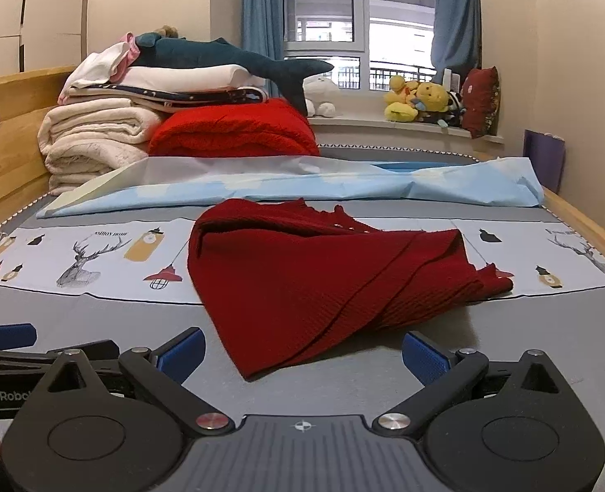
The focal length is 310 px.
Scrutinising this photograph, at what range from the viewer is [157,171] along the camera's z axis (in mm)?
869

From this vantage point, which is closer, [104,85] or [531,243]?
[531,243]

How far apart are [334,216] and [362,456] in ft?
1.993

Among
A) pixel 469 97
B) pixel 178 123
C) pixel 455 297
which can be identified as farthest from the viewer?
pixel 469 97

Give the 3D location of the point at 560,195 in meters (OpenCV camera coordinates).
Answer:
(1.169, -0.247, 1.031)

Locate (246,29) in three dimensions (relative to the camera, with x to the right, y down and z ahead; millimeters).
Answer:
(-341, -1333, 1538)

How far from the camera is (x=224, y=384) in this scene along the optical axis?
309 mm

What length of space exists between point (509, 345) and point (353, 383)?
22.1 cm

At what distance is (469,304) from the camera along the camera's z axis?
41.0 cm

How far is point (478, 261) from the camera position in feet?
1.692

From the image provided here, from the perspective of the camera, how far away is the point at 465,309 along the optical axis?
1.323 ft

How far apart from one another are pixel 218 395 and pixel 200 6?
5.023 ft

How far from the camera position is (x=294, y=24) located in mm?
1791

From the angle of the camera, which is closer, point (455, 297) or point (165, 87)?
point (455, 297)

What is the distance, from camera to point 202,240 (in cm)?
56.0

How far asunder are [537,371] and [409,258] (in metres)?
0.322

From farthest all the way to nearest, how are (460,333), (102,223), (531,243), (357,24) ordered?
(357,24)
(102,223)
(531,243)
(460,333)

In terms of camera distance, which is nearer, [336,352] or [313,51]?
[336,352]

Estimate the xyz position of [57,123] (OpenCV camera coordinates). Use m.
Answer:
(-0.973, -0.503, 0.875)

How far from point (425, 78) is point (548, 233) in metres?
1.660

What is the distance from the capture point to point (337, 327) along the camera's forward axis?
1.142ft

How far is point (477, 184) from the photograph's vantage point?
0.809 metres

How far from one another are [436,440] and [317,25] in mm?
2364
